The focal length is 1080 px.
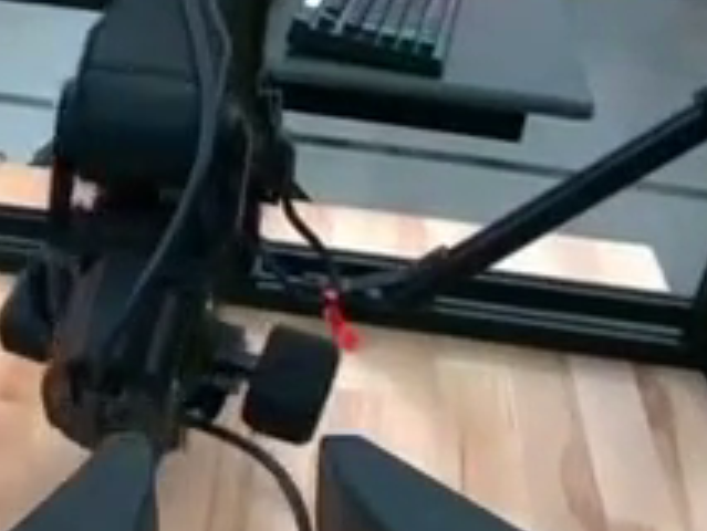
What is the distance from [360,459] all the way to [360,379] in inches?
26.12

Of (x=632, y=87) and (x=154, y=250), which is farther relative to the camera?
(x=632, y=87)

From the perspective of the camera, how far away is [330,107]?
1112mm

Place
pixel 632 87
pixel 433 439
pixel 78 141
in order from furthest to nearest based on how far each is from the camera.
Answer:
pixel 632 87 > pixel 433 439 > pixel 78 141

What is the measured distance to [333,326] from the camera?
2.636 feet

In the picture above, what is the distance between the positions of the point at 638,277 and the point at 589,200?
0.630 feet

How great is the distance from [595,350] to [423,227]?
0.20m

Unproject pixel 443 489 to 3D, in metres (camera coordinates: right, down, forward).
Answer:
(0.007, 0.019, 0.094)

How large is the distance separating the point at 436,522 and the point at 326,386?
0.49 m

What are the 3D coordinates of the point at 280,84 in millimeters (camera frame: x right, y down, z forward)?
(-76, -181, 1090)

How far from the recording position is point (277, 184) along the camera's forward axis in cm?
78.3

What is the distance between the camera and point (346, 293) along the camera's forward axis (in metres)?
0.81

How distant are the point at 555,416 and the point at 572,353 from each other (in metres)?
0.08

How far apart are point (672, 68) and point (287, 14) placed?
3049 mm

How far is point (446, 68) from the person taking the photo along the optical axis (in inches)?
45.20

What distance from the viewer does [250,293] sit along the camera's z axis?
820mm

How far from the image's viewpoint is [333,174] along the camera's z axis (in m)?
2.92

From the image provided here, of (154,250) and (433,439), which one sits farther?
(433,439)

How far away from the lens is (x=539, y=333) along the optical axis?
82.6cm

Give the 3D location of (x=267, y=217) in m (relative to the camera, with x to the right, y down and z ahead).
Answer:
(-0.076, -0.041, 0.927)

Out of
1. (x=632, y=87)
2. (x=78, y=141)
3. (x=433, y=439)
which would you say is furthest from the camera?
(x=632, y=87)

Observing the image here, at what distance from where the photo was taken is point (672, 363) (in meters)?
0.84
